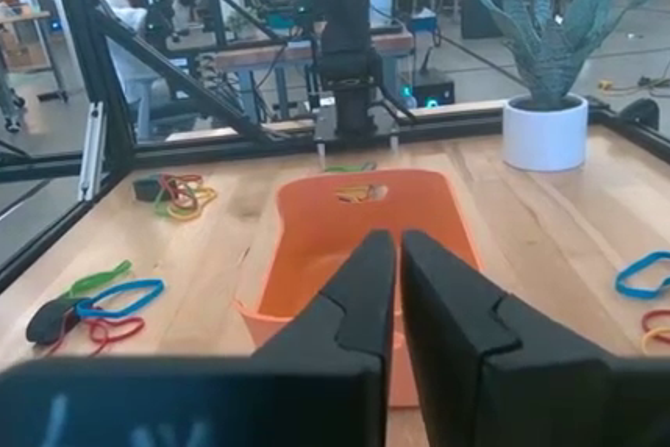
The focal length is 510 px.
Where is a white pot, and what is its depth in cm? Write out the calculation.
Position in the image: (542, 133)
Opposite edges: (503, 132), (586, 132)
Size in pixels = 586 - 503 = 83 px
Real size ≈ 9.4 cm
Distance from the camera = focal length * real size / size in pixels = 510 * 9.4 / 83 = 57.8 cm
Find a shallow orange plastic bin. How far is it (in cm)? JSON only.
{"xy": [335, 207], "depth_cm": 45.1}
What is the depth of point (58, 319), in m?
0.398
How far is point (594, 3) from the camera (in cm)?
56.0
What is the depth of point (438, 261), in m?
0.089
